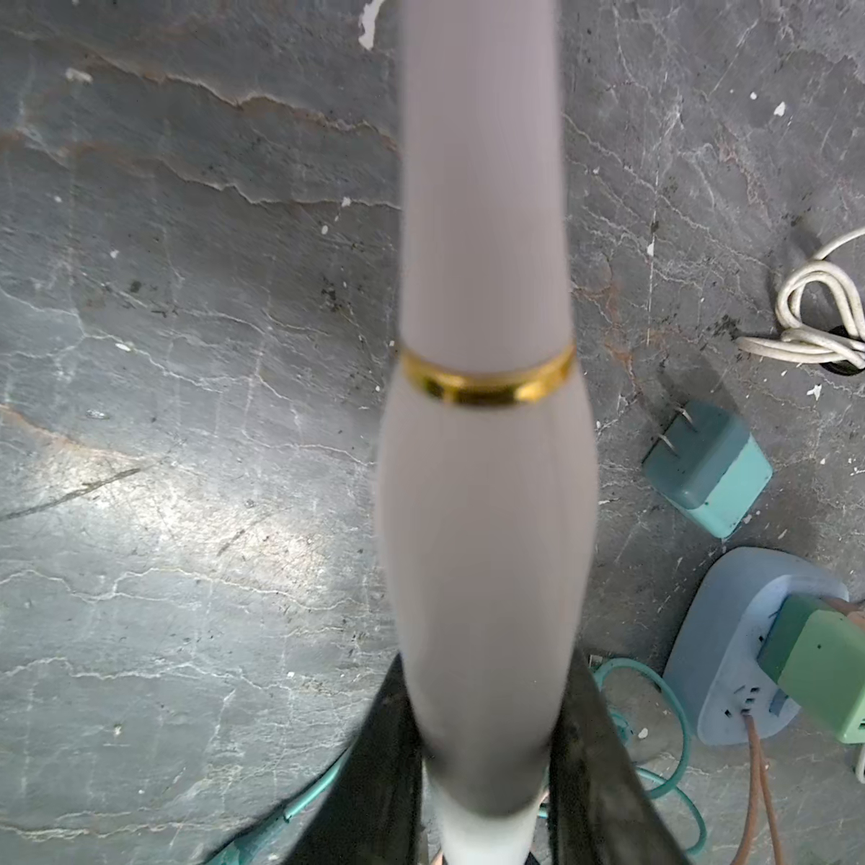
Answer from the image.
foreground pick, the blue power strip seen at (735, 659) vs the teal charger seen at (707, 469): the teal charger
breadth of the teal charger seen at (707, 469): 0.050 m
